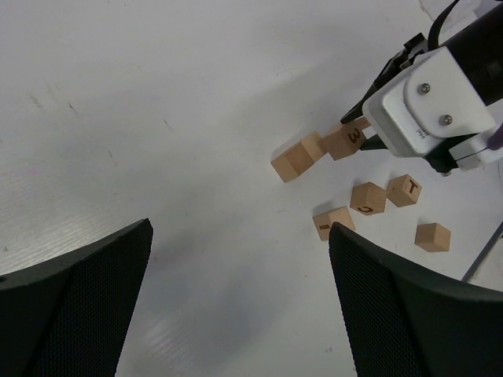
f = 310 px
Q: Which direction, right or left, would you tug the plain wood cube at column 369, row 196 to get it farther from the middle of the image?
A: right
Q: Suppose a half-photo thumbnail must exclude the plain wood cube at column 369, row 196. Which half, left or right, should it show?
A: left
